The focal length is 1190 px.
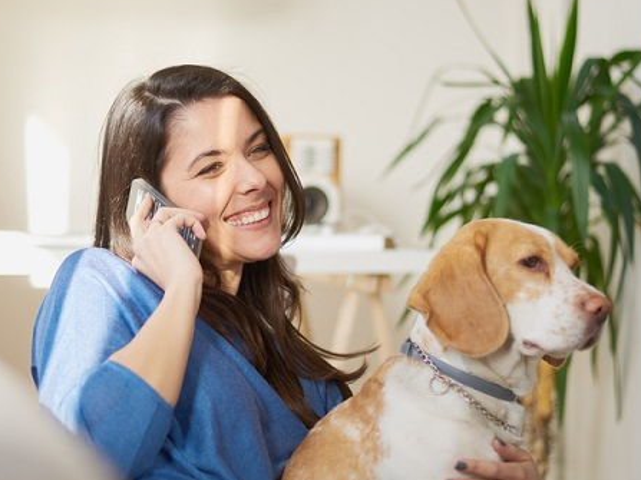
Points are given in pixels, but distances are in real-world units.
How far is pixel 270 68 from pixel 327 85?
0.22 metres

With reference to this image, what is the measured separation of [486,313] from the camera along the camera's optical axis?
1470 millimetres

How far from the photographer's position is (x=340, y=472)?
1483 mm

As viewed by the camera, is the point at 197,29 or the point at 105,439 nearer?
the point at 105,439

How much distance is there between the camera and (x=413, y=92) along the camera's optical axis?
4231 millimetres

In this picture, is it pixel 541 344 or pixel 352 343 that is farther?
pixel 352 343

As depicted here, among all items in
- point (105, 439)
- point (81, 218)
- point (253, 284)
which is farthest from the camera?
point (81, 218)

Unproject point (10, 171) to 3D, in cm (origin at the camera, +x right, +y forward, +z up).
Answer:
(-101, 383, 22)

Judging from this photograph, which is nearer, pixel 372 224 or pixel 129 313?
pixel 129 313

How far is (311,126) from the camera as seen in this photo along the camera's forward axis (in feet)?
13.5

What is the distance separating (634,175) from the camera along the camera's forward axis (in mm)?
3504

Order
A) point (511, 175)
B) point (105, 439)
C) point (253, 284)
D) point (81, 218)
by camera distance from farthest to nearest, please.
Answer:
point (81, 218), point (511, 175), point (253, 284), point (105, 439)

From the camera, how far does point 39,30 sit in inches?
151

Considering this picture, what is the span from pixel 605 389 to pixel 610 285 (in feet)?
1.27

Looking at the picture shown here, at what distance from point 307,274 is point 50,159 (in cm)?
98

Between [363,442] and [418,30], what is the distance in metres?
2.94

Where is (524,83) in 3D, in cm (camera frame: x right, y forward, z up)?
(56, 333, 43)

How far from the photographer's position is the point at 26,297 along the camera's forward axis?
3848 millimetres

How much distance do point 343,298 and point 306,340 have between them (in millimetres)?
2276

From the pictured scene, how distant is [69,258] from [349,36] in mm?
2714

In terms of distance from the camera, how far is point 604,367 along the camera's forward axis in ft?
12.1

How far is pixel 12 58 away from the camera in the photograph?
3.81 metres

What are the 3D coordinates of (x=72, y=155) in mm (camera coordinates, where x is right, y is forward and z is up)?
(-817, 3889, 279)
